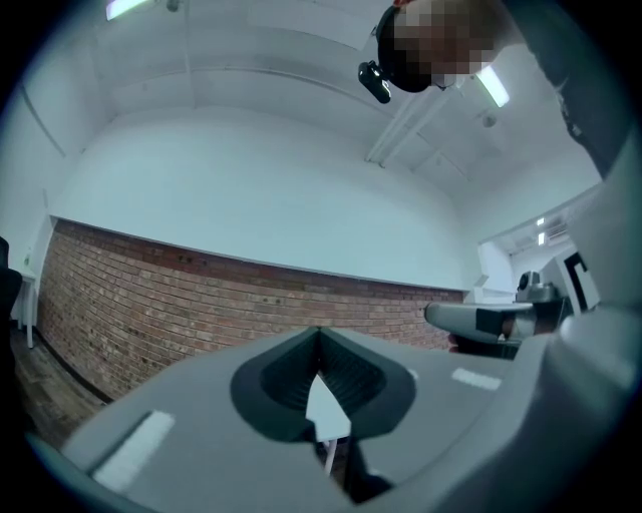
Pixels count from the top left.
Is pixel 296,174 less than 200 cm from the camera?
Yep.
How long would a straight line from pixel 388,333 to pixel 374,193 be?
About 1283 mm, straight-line.
